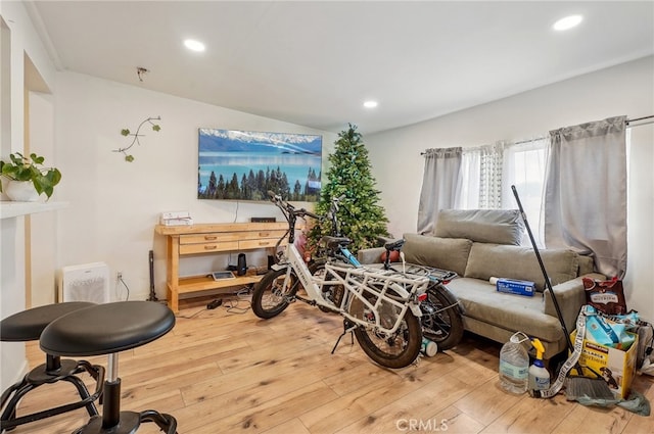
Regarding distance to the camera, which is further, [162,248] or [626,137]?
[162,248]

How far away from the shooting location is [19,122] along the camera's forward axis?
179 cm

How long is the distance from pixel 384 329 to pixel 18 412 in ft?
6.83

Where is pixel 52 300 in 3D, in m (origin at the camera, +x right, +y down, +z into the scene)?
(-2.50, 0.76, 2.73)

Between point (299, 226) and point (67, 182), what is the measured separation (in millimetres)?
2359

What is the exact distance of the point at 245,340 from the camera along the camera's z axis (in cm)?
248

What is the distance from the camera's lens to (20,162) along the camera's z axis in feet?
5.02

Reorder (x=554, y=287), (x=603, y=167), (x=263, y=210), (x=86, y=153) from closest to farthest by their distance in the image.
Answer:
(x=554, y=287) → (x=603, y=167) → (x=86, y=153) → (x=263, y=210)

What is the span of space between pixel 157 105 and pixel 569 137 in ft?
13.2

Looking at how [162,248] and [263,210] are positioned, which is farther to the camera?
[263,210]

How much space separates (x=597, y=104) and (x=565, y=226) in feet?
3.44

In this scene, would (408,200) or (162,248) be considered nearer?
(162,248)

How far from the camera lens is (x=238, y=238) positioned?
11.0 ft

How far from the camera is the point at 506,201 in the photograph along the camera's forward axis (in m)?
3.17

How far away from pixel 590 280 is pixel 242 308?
303 cm

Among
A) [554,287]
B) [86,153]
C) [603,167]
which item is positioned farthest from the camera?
[86,153]

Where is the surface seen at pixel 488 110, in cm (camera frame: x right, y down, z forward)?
(178, -117, 329)

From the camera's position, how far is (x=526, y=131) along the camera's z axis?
9.80ft

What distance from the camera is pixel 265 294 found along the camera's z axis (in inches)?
117

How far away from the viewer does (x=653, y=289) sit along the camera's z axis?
2240 millimetres

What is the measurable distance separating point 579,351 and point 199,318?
3012mm

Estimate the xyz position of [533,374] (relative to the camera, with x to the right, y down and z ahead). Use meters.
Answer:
(1.26, 0.96, 1.82)

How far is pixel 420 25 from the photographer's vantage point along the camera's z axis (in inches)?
75.7
